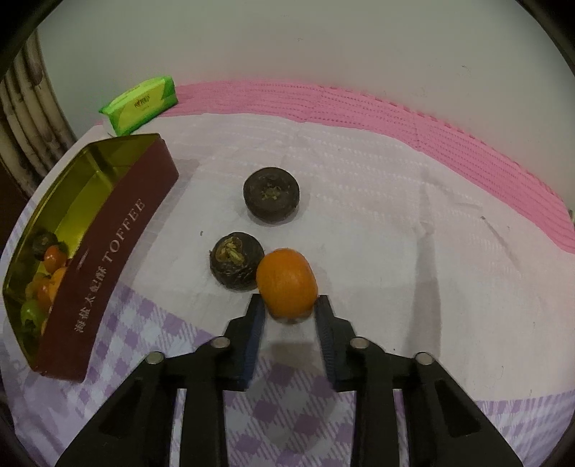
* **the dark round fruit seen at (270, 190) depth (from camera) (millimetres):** 157
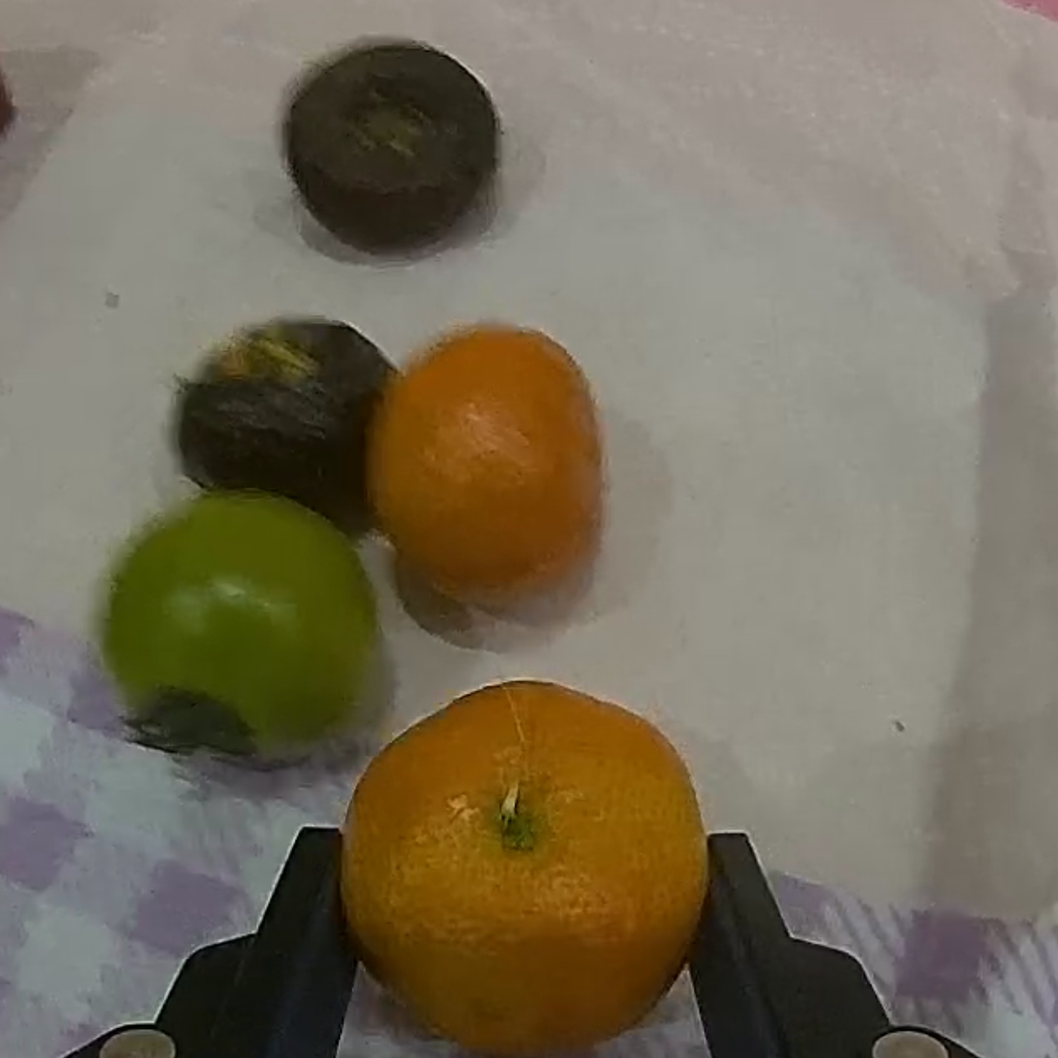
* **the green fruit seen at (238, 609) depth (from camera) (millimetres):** 133
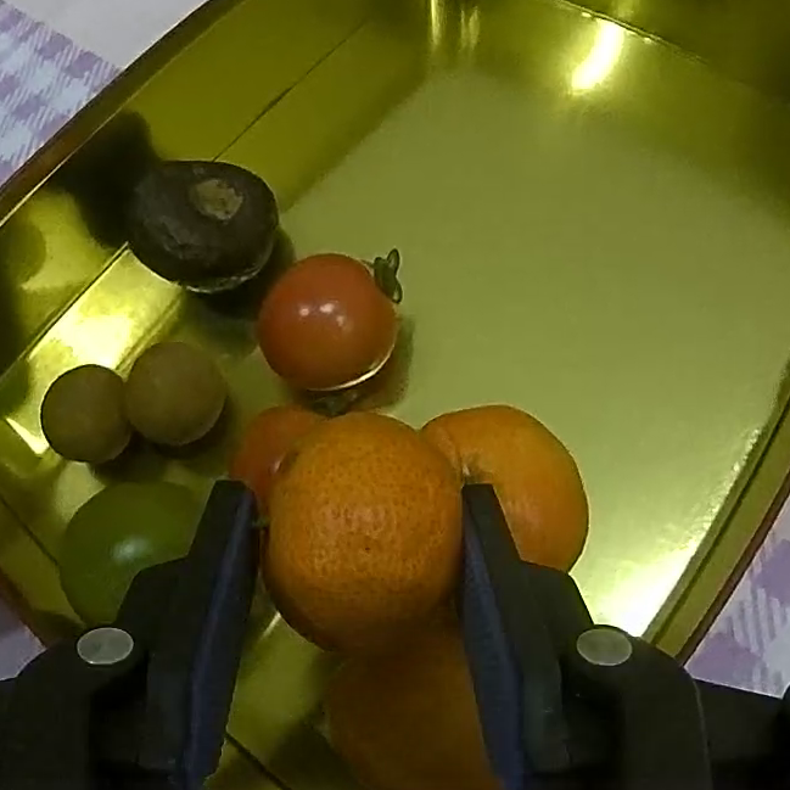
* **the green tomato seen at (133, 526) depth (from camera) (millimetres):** 140
